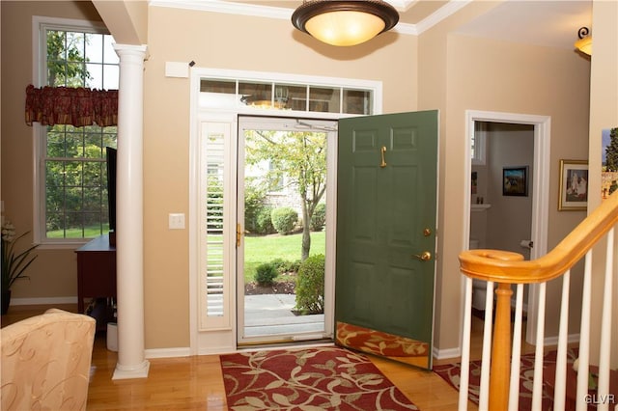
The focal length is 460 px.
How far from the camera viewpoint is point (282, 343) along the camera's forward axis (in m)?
4.22

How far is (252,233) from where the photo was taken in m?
5.27

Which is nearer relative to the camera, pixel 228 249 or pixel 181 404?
pixel 181 404

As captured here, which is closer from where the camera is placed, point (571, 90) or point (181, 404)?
point (181, 404)

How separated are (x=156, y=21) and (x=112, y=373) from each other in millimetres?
2825

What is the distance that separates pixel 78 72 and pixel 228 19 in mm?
2570

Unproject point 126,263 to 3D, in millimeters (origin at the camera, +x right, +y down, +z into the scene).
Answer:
(-1396, 448, 3500)

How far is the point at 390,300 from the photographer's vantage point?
3.92 meters

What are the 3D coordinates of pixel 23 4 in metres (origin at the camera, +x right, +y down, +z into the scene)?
(-3.25, -2.29, 5.20)

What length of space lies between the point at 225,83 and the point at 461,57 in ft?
6.66

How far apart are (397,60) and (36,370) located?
3.73m

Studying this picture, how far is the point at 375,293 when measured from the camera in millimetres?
4008

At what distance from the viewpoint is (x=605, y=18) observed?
2.34 m

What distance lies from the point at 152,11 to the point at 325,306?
3009mm

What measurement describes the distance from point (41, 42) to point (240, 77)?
2980 mm

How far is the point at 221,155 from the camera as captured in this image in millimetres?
3920

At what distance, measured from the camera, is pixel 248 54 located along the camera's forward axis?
12.9 feet

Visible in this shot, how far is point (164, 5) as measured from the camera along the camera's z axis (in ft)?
12.2

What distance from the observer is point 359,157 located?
4.04m

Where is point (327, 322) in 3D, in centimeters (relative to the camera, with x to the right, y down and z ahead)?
(18, 113, 439)

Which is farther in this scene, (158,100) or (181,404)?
(158,100)
